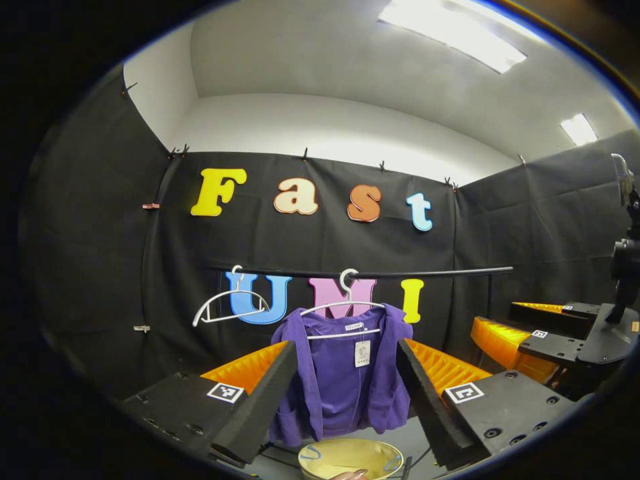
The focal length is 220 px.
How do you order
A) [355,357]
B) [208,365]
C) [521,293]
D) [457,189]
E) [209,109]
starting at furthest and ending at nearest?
[209,109], [457,189], [208,365], [521,293], [355,357]

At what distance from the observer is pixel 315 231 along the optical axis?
1.097 m

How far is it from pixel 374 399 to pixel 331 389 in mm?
137

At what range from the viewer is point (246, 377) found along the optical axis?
9.3cm

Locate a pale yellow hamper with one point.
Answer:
(348, 457)

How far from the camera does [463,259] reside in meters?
1.024

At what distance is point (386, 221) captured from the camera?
3.841ft

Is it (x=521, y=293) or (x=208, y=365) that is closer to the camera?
(x=521, y=293)

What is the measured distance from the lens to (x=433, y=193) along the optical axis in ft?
4.116

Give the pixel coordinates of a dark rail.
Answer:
[441, 273]

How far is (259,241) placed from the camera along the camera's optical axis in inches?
40.44

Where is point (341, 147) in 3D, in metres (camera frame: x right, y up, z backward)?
(0.165, 0.910, -1.673)

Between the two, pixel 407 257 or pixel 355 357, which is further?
pixel 407 257

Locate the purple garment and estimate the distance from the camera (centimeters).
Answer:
(343, 380), 49.0 centimeters

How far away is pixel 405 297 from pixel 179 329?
4.112ft

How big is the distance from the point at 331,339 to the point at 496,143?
3.040m

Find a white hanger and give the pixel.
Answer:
(343, 313)

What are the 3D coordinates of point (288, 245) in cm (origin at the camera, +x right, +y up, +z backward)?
(-15.8, -3.2, -105.3)

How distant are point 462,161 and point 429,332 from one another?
6.263ft

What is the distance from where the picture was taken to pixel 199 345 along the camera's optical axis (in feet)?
2.826

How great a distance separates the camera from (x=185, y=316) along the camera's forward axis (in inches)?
34.91
